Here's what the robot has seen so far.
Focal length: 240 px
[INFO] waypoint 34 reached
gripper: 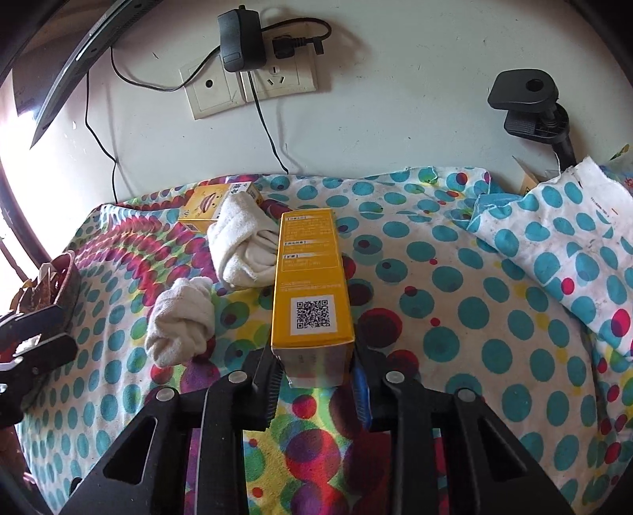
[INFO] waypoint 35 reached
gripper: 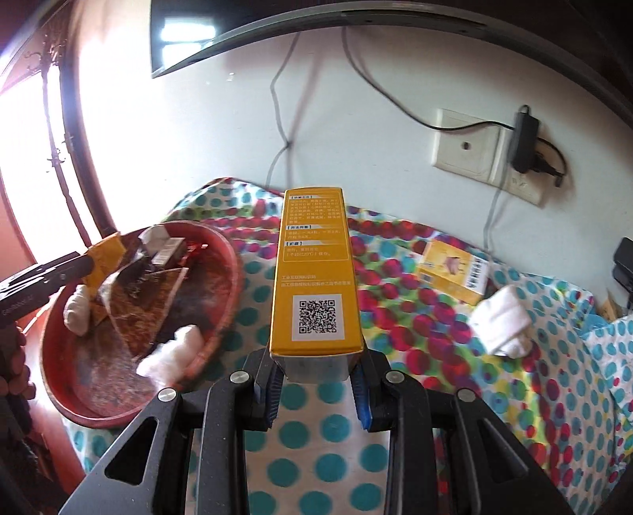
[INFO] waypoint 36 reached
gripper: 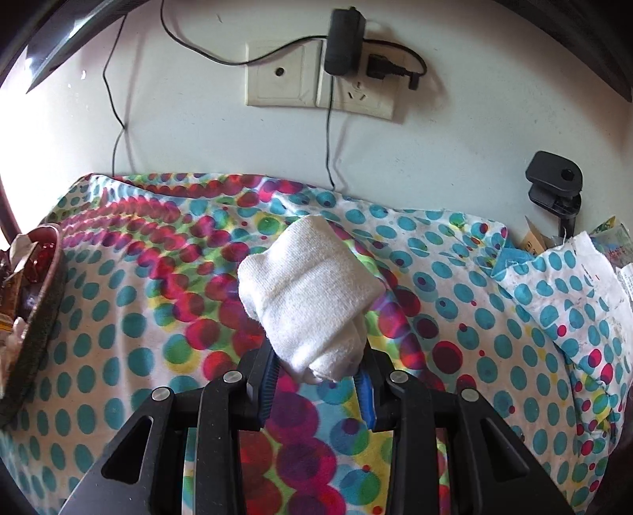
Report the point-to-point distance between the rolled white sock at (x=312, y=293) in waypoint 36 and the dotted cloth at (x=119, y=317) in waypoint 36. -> 0.187 meters.
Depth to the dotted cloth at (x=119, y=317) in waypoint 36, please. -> 0.158 meters.
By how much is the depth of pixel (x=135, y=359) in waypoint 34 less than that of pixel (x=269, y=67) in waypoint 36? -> 0.045 meters.
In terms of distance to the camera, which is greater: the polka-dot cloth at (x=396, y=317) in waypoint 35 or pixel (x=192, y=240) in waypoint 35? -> Pixel (x=192, y=240) in waypoint 35.
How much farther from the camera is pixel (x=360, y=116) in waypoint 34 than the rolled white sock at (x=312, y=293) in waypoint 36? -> 0.139 meters.
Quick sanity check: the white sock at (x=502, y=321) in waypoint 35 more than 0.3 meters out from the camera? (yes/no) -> No.
